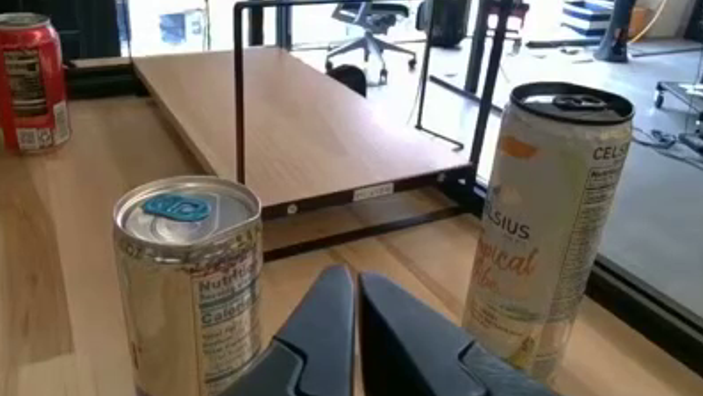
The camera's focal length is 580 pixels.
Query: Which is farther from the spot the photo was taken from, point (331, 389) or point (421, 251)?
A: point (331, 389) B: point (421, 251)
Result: B
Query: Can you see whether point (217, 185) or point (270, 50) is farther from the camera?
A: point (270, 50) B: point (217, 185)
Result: A
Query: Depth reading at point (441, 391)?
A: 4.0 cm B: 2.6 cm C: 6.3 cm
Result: C
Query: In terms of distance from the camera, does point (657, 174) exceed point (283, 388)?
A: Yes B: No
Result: A
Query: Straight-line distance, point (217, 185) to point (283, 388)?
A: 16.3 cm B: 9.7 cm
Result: A
